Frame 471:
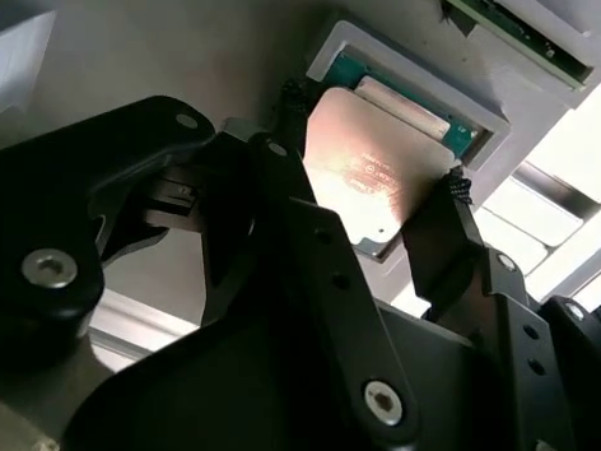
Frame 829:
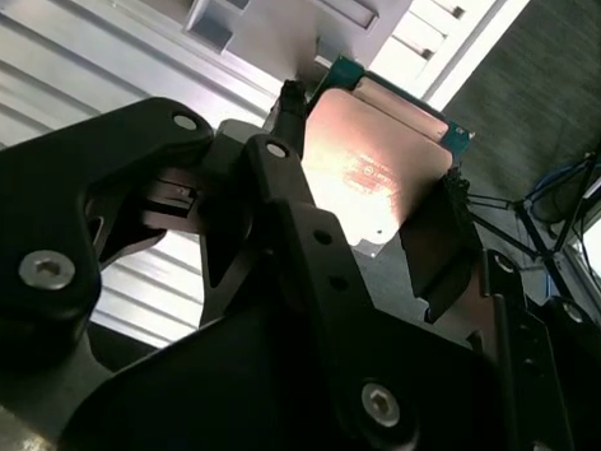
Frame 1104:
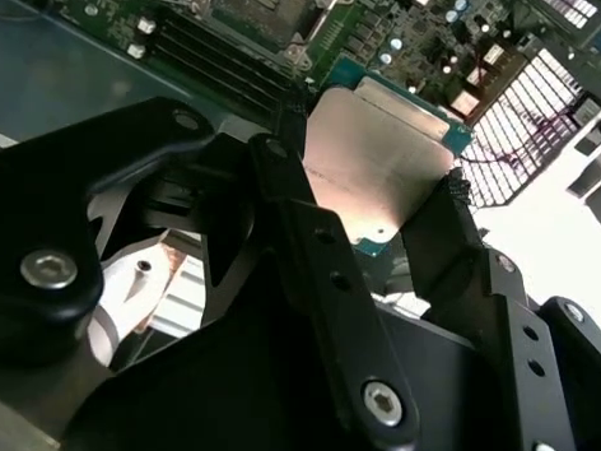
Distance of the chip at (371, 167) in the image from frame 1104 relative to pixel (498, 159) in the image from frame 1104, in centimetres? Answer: About 16.6 cm.
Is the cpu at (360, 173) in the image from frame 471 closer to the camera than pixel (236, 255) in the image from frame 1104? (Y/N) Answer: N.
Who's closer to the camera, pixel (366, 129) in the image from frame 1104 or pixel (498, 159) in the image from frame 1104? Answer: Pixel (366, 129) in the image from frame 1104.
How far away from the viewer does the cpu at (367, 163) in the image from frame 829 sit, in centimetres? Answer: About 14.2 cm.
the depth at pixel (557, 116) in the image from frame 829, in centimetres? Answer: About 129.8 cm.
